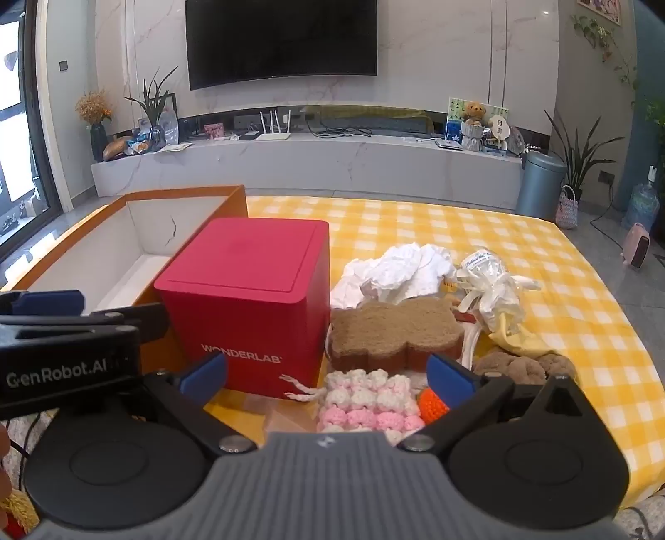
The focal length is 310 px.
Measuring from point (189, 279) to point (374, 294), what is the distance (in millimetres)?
173

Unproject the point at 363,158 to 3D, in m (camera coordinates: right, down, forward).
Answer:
(0.194, -0.676, 1.629)

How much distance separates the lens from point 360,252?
0.451 m

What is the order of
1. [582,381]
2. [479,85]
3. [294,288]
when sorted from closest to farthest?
[294,288], [582,381], [479,85]

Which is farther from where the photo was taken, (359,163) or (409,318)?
(359,163)

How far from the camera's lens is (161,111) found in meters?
1.741

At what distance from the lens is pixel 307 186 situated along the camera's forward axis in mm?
1783

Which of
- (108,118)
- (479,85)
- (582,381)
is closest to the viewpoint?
(582,381)

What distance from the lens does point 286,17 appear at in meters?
1.291

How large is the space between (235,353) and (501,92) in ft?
6.605

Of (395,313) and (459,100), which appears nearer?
(395,313)

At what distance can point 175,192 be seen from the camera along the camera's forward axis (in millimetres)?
386

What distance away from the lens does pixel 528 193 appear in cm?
137.4

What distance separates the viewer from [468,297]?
303 mm

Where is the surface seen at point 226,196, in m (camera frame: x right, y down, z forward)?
(-0.132, -0.108, 0.377)

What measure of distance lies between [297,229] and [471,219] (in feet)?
1.365

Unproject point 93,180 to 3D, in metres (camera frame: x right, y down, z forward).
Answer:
(-2.118, -0.903, 2.101)

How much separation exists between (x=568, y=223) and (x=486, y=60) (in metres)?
1.074

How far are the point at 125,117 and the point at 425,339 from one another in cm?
274.0

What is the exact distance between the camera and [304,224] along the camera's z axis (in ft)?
0.891

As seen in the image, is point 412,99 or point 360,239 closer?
point 360,239

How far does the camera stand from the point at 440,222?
0.527 metres

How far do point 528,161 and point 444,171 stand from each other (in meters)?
0.489
